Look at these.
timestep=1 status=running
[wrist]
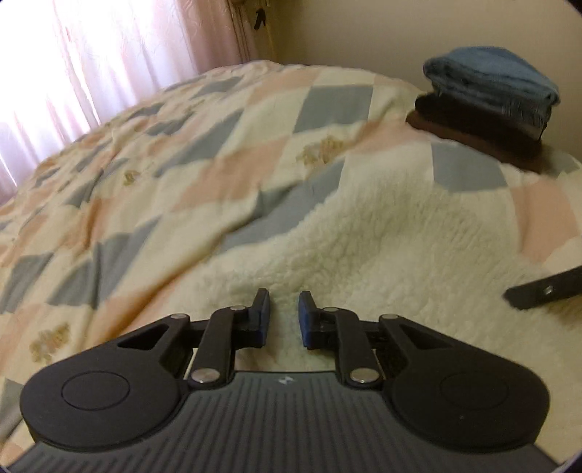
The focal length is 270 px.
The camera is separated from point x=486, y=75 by 10.8 in.
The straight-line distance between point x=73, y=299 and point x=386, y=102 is 24.6 in.
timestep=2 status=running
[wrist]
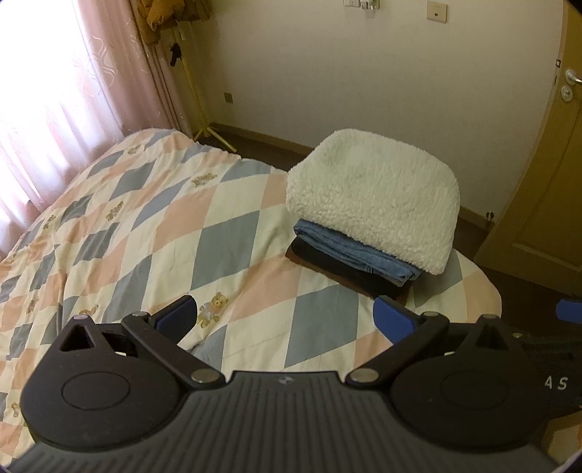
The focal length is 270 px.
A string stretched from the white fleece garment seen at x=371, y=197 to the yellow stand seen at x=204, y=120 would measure 75.2 in.
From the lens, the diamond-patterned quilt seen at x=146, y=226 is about 25.0 in away.
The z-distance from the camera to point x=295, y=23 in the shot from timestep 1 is 61.7 in.
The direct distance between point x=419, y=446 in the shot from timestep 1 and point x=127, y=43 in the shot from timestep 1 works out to 72.3 in.
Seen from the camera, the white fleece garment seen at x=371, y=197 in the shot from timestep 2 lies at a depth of 15.4 in.
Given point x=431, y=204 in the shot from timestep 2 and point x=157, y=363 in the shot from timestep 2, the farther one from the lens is point x=431, y=204 in the shot from timestep 2.
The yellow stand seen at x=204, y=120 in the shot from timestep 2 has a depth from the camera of 76.2 in.
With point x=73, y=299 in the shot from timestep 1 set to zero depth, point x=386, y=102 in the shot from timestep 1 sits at 8.3 in.
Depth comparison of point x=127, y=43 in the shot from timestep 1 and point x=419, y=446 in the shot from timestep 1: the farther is point x=127, y=43 in the shot from timestep 1.
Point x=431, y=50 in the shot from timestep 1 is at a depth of 41.3 in.
